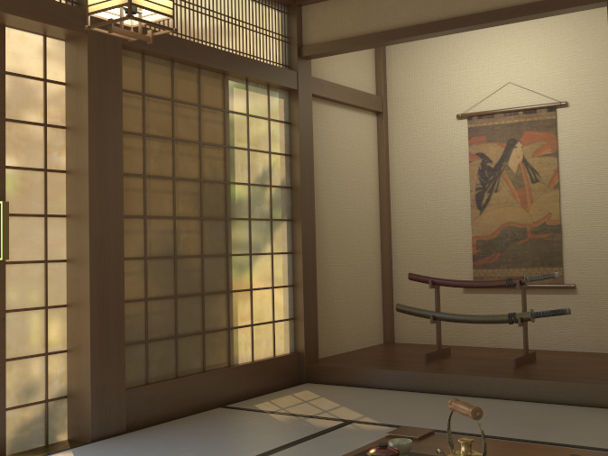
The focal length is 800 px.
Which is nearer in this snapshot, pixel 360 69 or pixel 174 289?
pixel 174 289

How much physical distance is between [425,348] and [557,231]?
147 cm

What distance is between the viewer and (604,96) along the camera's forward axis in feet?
20.3

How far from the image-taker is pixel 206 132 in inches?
211

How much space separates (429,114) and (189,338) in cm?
315

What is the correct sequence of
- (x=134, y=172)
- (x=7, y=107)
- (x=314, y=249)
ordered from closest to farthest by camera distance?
(x=7, y=107)
(x=134, y=172)
(x=314, y=249)

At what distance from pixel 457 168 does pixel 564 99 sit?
107 cm

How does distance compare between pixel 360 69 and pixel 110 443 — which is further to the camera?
pixel 360 69

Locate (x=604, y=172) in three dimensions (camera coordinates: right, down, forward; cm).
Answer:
(236, -43, 620)

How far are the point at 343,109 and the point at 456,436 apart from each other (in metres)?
4.36

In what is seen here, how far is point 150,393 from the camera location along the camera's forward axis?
480 cm

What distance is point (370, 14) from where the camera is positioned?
19.2 ft

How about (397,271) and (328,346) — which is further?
(397,271)

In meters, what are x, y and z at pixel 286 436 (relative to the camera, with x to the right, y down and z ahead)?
(-0.09, 1.12, 4.34)

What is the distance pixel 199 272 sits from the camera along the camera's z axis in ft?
17.3

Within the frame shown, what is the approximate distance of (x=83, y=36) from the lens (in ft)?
14.6

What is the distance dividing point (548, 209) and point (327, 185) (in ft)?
5.94

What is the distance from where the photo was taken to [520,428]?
4349 mm

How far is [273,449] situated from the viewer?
4075 mm

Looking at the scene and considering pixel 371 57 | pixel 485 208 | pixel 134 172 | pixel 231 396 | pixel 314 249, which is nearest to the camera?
pixel 134 172

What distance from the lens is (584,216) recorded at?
20.6 ft

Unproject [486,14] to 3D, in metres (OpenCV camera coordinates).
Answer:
(1.22, -1.43, 5.28)

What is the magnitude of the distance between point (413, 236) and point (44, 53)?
12.4ft
